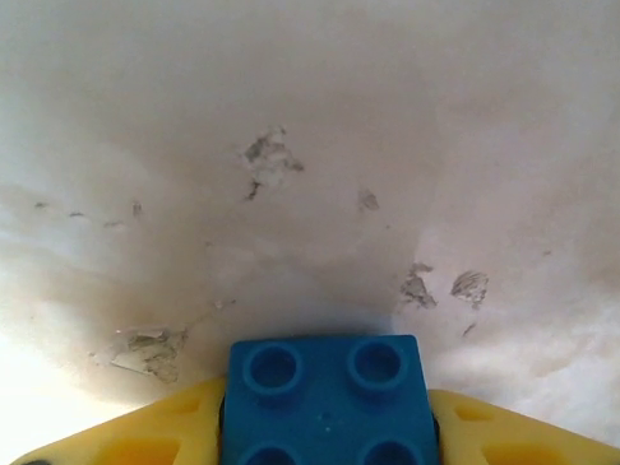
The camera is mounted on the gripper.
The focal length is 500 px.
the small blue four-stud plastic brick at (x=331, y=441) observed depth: 2.9 in
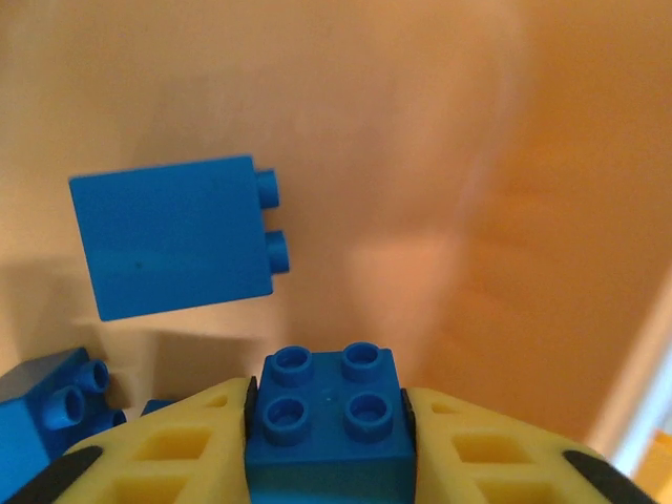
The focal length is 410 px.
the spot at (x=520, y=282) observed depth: 4.3 in
